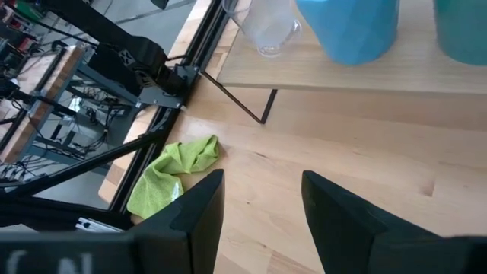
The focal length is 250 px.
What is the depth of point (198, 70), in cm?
65.7
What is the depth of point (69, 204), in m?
0.501
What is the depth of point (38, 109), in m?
1.488
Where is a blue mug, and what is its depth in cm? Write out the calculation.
Pixel: (352, 23)
Opposite edges: (314, 32), (396, 32)
Apparent size = 396 - 314 = 82 px
Physical size ≈ 7.9 cm
Distance = focal length * physical size / apparent size = 250 * 7.9 / 82 = 24.1 cm
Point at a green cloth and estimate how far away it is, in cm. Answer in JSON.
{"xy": [185, 158], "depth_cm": 51.9}
